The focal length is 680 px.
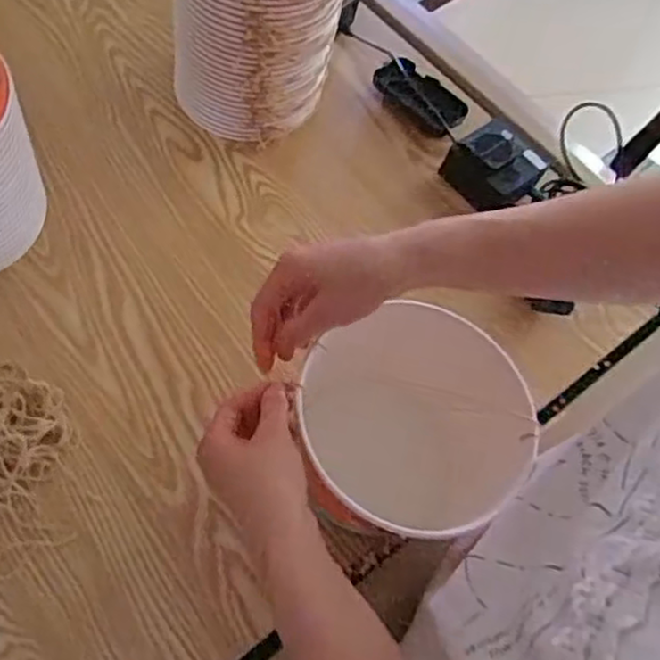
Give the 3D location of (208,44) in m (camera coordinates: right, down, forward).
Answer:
(-0.112, -0.264, 0.589)

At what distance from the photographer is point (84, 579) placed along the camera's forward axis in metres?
0.52

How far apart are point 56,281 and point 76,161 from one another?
13.5cm

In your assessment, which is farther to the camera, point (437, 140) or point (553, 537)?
point (437, 140)

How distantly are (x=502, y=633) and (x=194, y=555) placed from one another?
25.9 centimetres

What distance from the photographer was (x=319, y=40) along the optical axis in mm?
631

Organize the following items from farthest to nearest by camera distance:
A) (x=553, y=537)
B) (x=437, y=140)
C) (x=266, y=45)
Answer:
(x=437, y=140) > (x=266, y=45) > (x=553, y=537)

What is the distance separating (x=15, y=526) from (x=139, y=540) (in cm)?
9.9

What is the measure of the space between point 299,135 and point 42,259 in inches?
12.23

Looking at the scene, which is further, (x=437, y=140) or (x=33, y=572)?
(x=437, y=140)

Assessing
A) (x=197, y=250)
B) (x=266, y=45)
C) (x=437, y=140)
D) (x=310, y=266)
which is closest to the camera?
(x=310, y=266)

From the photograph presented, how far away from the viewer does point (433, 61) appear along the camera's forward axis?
0.82m

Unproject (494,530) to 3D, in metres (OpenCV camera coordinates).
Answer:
(0.093, 0.116, 0.445)

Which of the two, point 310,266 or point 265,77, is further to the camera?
point 265,77

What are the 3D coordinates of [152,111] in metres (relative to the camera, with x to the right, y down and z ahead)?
(-0.196, -0.243, 0.705)

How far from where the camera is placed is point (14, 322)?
0.59 meters

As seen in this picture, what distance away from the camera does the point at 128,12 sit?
0.76 m

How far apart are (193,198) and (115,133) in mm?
116

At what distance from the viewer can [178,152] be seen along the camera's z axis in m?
0.69

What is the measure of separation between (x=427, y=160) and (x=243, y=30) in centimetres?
26.5

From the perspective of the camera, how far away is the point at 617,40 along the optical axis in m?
2.35

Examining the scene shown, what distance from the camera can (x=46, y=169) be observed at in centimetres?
63.7

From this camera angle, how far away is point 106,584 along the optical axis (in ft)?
1.73
